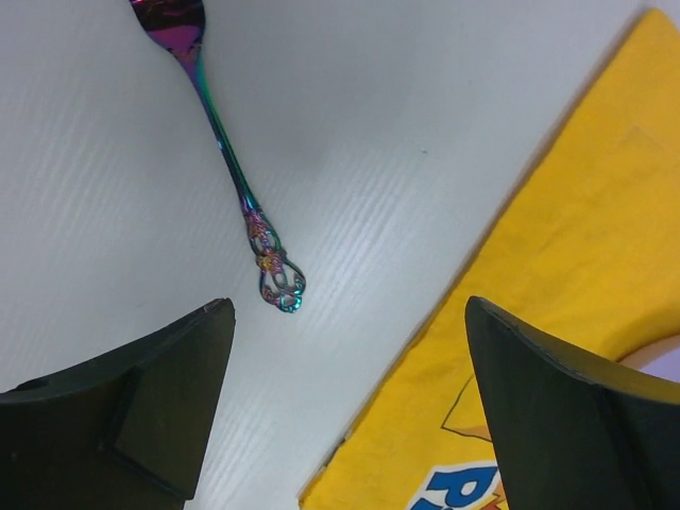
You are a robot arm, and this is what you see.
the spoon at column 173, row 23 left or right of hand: Left
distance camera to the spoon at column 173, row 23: 6.5 in
